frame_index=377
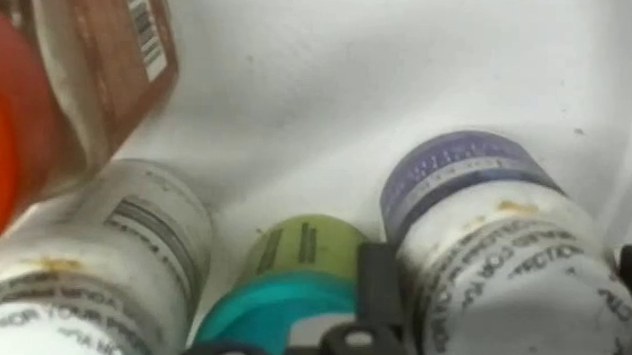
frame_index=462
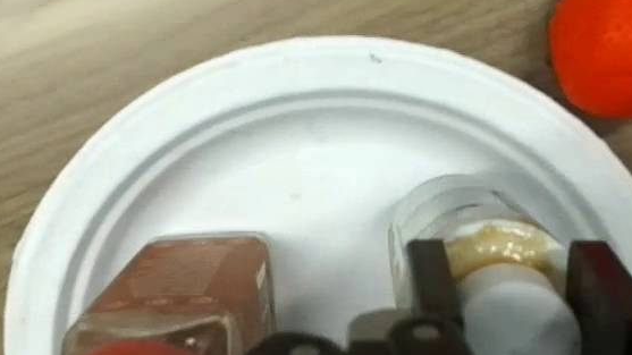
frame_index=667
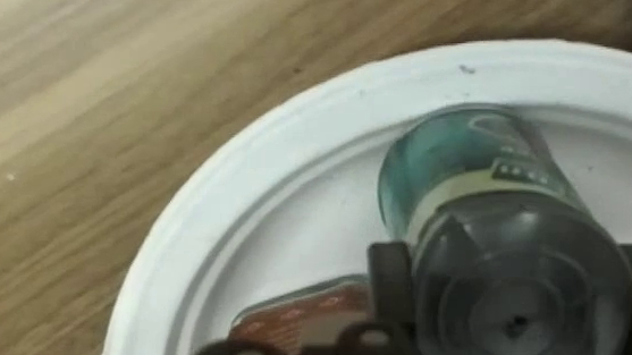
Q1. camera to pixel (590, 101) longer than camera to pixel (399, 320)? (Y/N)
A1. Y

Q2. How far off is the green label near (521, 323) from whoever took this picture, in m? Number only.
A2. 0.150

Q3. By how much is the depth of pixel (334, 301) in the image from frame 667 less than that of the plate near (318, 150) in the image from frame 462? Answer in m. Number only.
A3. 0.038

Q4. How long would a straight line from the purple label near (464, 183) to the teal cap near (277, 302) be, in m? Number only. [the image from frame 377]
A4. 0.045

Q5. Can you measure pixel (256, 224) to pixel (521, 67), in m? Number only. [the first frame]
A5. 0.082

